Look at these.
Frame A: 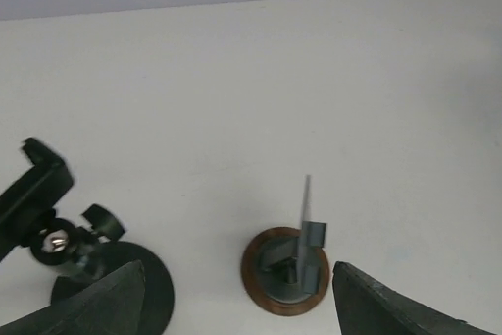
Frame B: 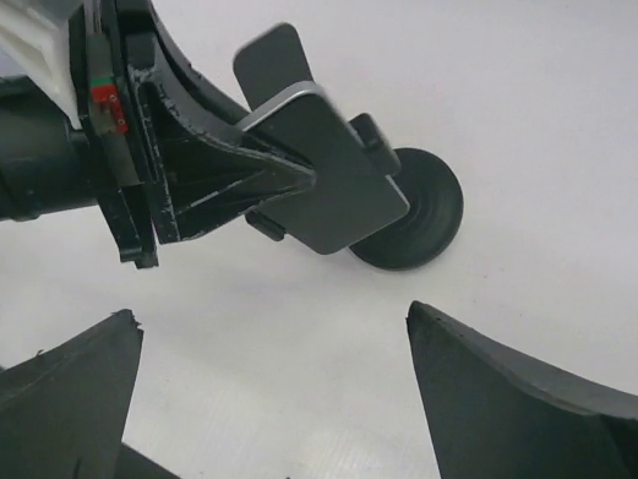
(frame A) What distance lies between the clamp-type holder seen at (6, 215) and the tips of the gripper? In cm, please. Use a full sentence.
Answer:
The gap from the gripper tips to the clamp-type holder seen at (6, 215) is around 12.9 cm.
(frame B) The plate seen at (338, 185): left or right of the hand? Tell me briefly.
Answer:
The plate seen at (338, 185) lies to the gripper's right.
